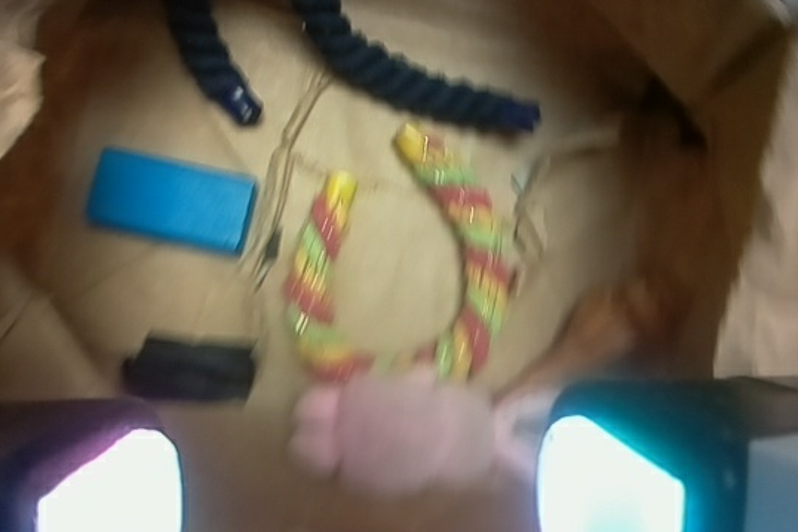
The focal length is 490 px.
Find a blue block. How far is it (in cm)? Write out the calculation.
Location: (169, 200)
Opposite edges: (93, 184), (249, 217)
Size in pixels = sqrt((249 - 93)^2 + (217 - 184)^2) = 159 px
Physical size: about 6.3 cm
Depth = focal length * physical size / size in pixels = 490 * 6.3 / 159 = 19.4 cm
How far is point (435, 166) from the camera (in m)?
0.21
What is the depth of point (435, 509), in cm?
19.5
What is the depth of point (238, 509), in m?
0.20
